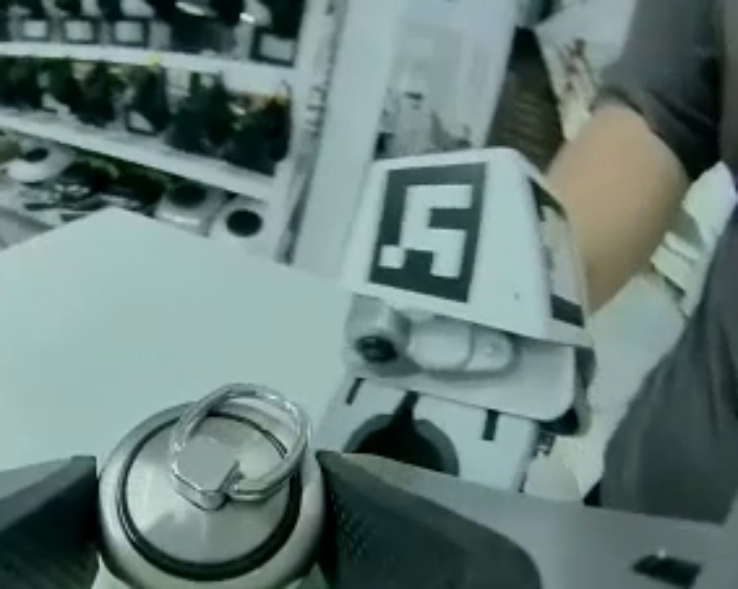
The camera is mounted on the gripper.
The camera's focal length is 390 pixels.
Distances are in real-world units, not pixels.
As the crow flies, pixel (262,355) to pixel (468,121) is three hundred sixty centimetres.
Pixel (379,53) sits one hundred sixty-four centimetres from the camera.
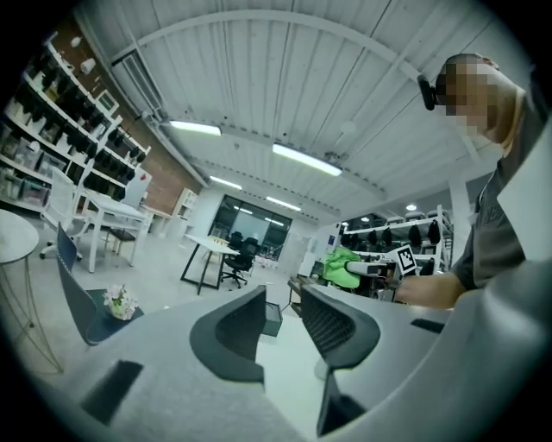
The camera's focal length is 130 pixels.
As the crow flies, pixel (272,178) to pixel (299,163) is one hundred twenty-three centimetres.
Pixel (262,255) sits four hundred forty-five centimetres from the camera.
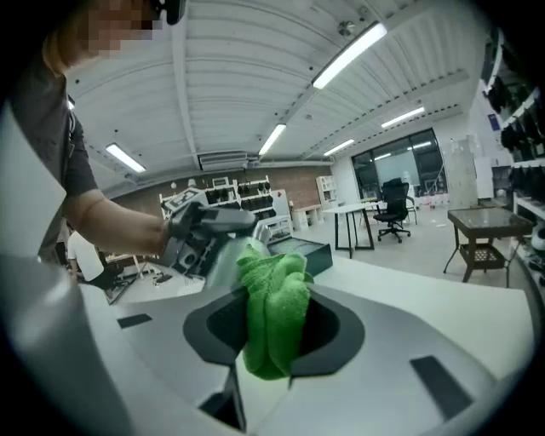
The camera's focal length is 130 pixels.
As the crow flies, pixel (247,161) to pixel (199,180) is one hundred fifty-three centimetres.
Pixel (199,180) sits three hundred forty-one centimetres from the camera.
